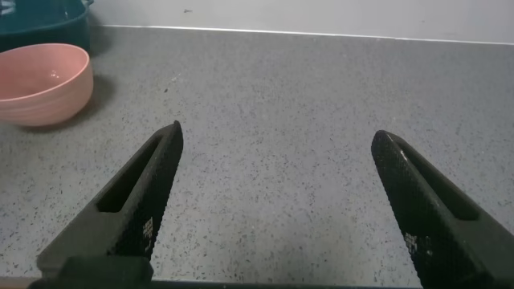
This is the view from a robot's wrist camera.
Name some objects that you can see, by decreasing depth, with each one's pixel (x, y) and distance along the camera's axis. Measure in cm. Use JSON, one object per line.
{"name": "teal container", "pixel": [22, 22], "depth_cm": 53.7}
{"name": "pink bowl", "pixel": [49, 83], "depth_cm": 40.4}

